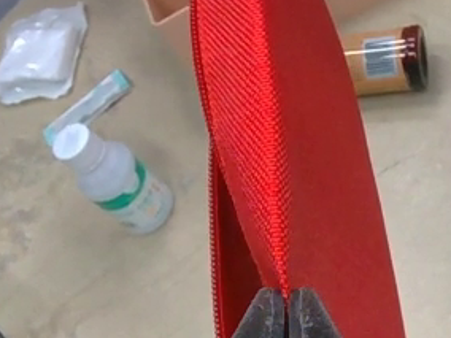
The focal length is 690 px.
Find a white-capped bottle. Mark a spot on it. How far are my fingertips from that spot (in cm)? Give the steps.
Where the fingertips would meet: at (286, 302), depth: about 15.0 cm
White-capped bottle: at (115, 180), depth: about 47.4 cm
Ahead = object depth - fingertip depth = 47.4 - 15.0 = 32.4 cm
Right of the fingertips: about -12.1 cm
Down from the fingertips: about -5.1 cm
Total distance = sqrt(ahead^2 + right^2 + down^2) = sqrt(32.4^2 + (-12.1)^2 + (-5.1)^2) = 35.0 cm
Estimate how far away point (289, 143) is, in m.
0.160
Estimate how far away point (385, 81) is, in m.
0.482
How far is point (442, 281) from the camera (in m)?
0.434
